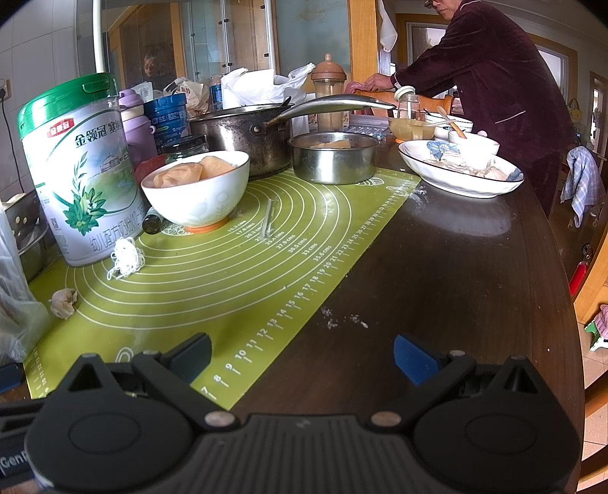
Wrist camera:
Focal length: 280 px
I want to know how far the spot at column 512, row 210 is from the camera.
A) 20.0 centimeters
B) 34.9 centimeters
B)

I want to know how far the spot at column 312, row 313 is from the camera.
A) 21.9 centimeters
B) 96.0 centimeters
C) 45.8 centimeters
A)

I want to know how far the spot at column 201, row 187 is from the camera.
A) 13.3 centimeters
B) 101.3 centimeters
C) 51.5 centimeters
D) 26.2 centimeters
D)

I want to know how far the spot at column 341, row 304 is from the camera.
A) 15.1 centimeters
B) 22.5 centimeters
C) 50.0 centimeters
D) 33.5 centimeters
B)

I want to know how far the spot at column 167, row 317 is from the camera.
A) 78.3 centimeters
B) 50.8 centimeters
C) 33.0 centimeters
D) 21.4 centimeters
D)

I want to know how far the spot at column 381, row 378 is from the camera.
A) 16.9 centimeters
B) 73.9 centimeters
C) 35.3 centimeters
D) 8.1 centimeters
A)

